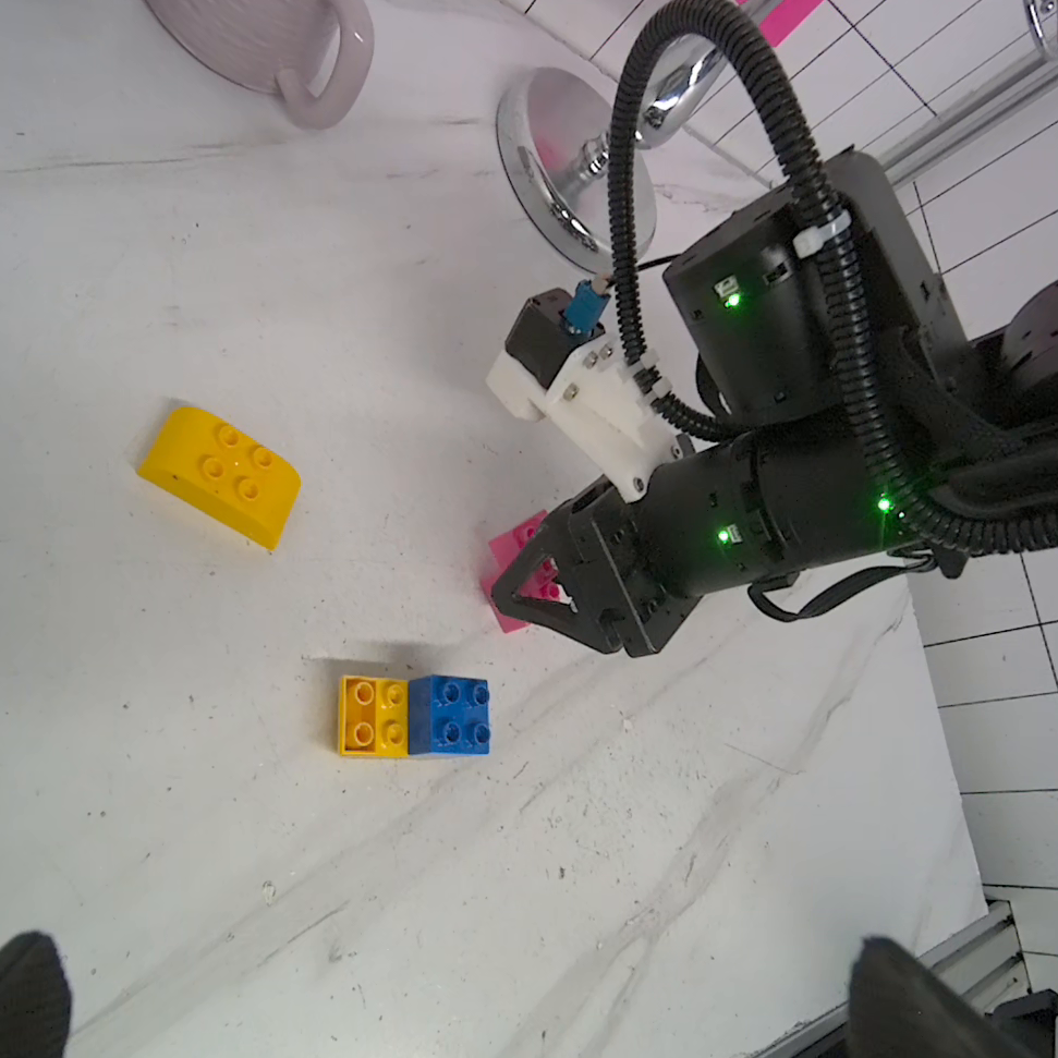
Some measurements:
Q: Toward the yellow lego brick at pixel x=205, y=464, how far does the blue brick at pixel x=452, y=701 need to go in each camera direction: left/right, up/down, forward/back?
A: 10.1 cm left, 9.5 cm up, 2.3 cm back
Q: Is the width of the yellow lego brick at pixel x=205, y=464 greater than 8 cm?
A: No
